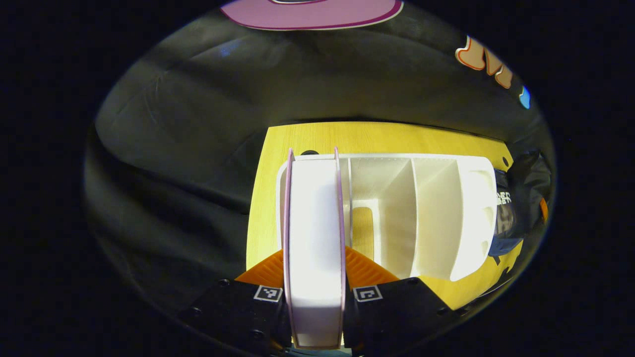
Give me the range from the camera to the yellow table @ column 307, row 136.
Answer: Around 0.391 m.
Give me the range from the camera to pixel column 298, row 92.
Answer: Around 0.274 m.
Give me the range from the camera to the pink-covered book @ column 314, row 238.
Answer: Around 0.106 m.
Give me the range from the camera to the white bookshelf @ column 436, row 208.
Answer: Around 0.208 m.
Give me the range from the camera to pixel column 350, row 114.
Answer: Around 0.356 m.
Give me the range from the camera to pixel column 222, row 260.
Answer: Around 0.407 m.
